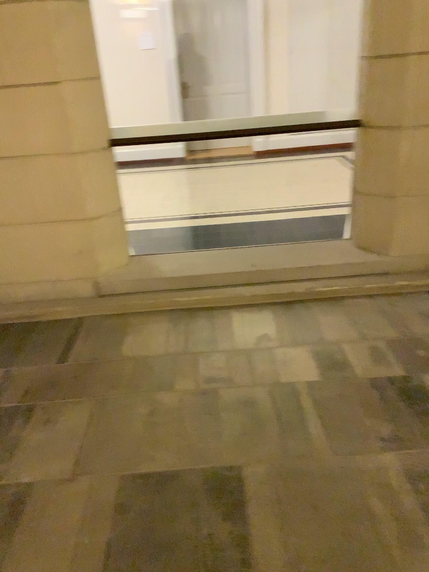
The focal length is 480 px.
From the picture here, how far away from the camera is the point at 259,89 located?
2.94 metres

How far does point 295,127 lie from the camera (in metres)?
2.94

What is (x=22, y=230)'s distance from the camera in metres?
2.98

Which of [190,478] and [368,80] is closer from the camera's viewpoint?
[190,478]

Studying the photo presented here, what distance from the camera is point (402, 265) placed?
297cm

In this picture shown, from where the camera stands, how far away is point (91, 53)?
2654 mm

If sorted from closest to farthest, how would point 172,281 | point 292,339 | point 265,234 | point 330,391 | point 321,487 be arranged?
point 321,487 → point 330,391 → point 292,339 → point 172,281 → point 265,234

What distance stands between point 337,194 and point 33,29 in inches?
115

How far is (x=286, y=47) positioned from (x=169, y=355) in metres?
1.95

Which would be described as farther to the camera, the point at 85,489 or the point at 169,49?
the point at 169,49

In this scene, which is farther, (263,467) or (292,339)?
(292,339)

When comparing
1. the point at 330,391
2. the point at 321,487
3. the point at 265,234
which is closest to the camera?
the point at 321,487

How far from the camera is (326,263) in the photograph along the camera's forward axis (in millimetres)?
3084

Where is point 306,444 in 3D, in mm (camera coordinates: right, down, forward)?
(355, 633, 1824)

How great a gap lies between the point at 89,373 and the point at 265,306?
110 centimetres

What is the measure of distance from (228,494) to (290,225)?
113 inches

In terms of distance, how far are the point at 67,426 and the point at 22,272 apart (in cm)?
143

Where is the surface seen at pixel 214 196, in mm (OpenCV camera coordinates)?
(10, -836, 4781)

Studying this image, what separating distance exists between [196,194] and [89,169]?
2105mm

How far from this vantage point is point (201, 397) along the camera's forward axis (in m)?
2.13

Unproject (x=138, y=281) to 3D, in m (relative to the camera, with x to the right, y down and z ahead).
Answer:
(-0.49, 0.01, 3.08)

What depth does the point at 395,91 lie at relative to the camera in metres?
2.72

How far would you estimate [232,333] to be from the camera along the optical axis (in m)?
2.62
